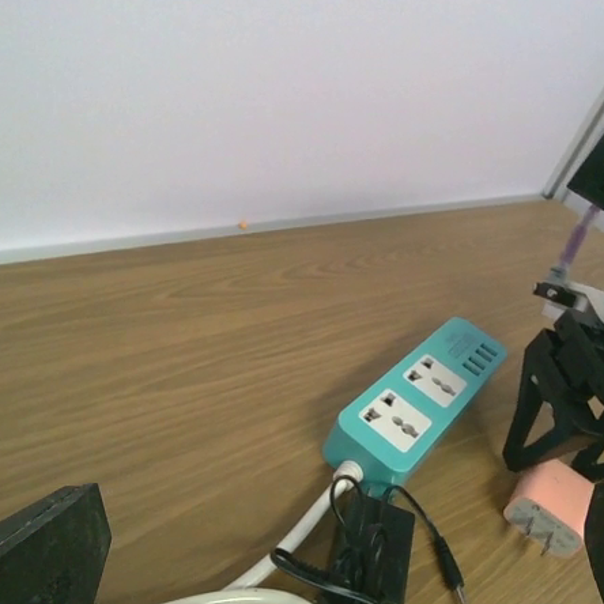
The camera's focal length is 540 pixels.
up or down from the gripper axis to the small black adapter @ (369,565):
down
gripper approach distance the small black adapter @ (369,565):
8.1 cm
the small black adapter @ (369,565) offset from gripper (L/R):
1.0 cm to the right
